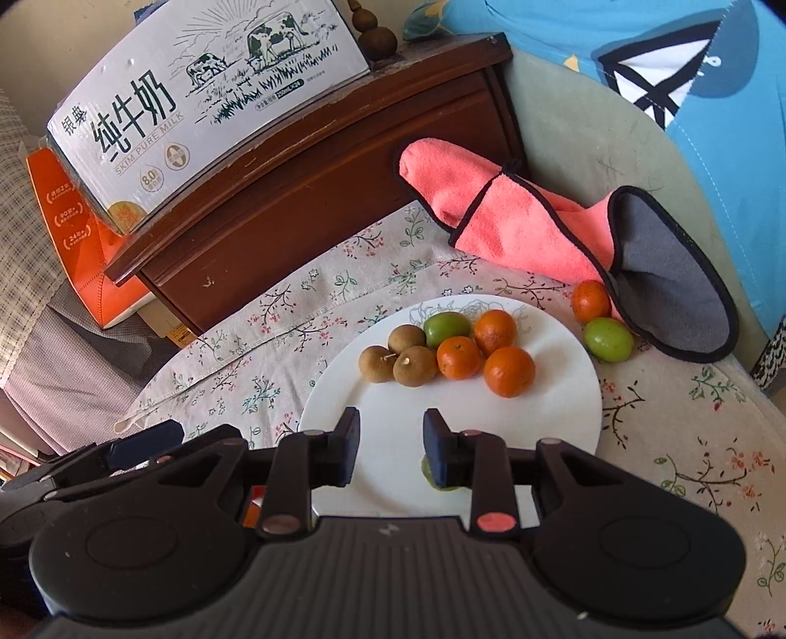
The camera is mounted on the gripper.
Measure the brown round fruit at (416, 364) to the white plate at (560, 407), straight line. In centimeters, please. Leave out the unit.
9.9
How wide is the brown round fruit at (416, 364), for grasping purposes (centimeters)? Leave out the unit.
3.0
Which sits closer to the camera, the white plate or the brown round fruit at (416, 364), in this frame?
white plate
